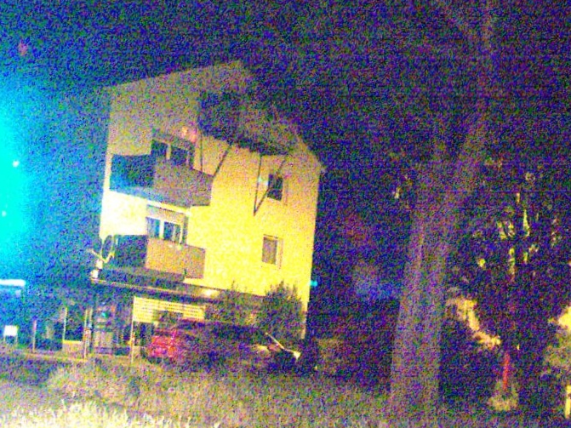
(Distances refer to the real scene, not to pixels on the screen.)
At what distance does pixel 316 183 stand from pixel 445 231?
27.8m

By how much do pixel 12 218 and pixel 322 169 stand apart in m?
13.0

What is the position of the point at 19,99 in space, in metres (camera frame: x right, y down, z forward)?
(-9.44, -3.84, 35.01)

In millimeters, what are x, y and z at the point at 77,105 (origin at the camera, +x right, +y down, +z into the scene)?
(-7153, -3543, 33604)

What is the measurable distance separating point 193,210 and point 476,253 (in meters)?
14.4

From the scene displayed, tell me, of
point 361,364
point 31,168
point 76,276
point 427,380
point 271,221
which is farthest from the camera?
point 271,221

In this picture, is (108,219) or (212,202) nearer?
(108,219)

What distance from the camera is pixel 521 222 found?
74.7 ft

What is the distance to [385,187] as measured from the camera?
23354 millimetres

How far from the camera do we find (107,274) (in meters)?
31.8

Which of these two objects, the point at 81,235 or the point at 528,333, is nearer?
the point at 528,333

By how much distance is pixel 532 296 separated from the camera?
20.9 metres

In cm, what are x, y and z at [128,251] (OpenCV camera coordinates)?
(-530, 138, 3161)

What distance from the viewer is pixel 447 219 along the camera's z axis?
38.9ft

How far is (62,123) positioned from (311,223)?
36.0ft

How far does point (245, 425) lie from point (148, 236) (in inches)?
805

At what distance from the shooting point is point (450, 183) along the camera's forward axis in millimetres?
11732

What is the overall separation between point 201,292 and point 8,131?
932cm

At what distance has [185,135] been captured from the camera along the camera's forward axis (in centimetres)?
3450

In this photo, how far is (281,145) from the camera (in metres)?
35.4

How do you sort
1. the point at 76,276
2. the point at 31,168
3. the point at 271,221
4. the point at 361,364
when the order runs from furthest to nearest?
the point at 271,221 → the point at 31,168 → the point at 76,276 → the point at 361,364

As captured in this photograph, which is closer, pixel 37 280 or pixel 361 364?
pixel 361 364

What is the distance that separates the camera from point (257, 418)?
11471 millimetres
